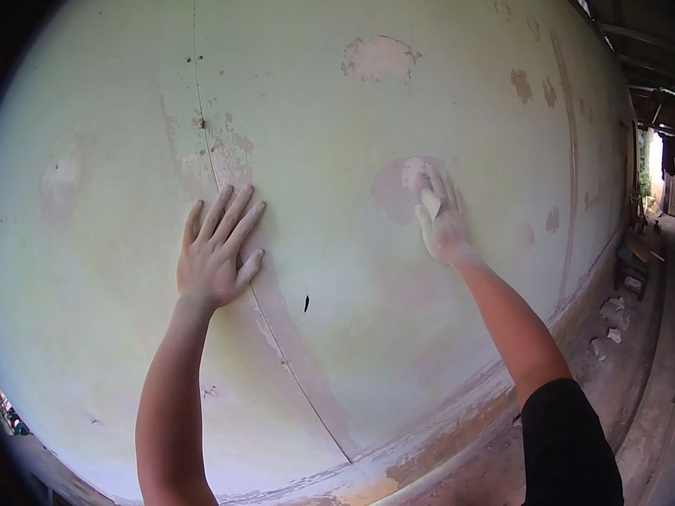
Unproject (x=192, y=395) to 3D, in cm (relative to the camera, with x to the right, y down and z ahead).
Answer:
(-18.1, 16.8, 24.3)

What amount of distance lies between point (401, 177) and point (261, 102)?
264 millimetres

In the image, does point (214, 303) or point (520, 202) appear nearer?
point (214, 303)

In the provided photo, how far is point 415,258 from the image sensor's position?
1.601ft

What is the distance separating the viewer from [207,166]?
1.057ft

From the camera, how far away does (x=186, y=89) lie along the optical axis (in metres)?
0.27

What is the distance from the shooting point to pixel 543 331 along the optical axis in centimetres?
27.2

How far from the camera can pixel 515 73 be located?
456 mm

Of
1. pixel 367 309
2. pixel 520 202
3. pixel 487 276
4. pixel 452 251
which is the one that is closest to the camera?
pixel 487 276

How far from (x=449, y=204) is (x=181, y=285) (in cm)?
47.7

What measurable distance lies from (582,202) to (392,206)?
1.13 metres

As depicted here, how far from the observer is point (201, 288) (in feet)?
1.07

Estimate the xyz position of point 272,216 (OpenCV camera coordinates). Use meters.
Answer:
(-0.098, -0.055, 0.381)

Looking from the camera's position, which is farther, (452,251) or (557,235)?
(557,235)

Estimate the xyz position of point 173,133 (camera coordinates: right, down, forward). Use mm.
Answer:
(-241, -171, 288)

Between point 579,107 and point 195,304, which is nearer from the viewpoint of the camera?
point 195,304

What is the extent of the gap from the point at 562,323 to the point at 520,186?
3.945 ft

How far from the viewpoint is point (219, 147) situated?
32.1 centimetres

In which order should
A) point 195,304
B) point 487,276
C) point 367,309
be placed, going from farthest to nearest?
point 367,309 → point 487,276 → point 195,304

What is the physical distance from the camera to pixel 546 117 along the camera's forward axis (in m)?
0.55

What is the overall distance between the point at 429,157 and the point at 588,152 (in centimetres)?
115.6

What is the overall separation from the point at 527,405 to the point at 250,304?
0.44 meters

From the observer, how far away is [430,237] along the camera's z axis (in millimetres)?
449
